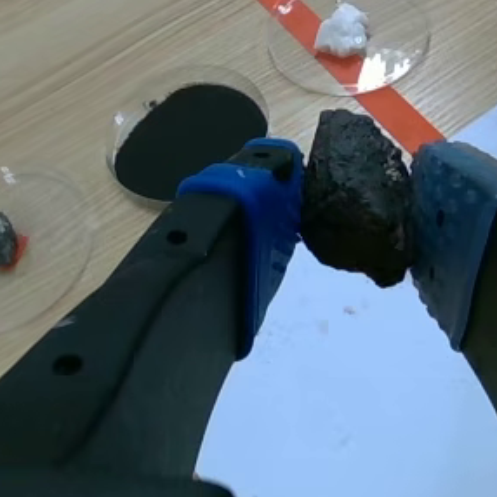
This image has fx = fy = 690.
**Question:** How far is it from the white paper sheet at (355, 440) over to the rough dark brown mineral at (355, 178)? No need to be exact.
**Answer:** 7 inches

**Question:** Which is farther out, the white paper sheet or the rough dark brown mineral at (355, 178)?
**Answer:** The white paper sheet

